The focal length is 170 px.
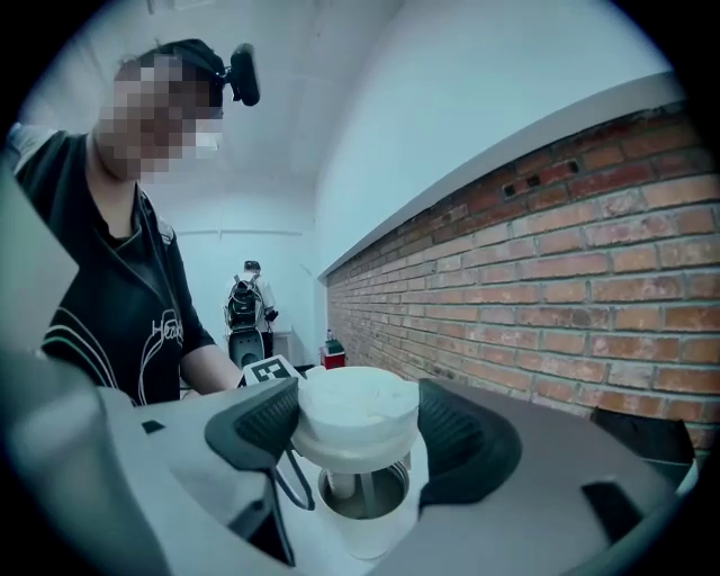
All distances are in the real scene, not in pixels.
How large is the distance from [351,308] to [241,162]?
262.6 centimetres

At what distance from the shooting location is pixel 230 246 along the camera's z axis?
1.951 meters

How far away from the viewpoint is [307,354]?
2228 mm

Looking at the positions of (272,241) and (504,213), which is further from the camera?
(272,241)

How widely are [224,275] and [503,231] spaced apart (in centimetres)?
267.3

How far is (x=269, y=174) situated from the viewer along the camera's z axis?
2.188 m

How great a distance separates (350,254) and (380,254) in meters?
0.296

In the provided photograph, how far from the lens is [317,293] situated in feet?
7.608

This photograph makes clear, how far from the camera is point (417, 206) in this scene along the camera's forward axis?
57.8 centimetres

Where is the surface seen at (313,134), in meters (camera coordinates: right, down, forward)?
(-0.563, -1.878, 1.590)

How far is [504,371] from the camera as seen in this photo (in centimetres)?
36.1

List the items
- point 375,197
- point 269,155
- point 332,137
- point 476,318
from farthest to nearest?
point 269,155, point 332,137, point 375,197, point 476,318

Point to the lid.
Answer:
[353,419]

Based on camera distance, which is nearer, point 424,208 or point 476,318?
point 476,318

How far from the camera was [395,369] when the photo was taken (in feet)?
2.801

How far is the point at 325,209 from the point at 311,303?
1243 millimetres

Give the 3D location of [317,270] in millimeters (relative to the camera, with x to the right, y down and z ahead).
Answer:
(-549, -250, 2164)

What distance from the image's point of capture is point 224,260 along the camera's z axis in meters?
1.913
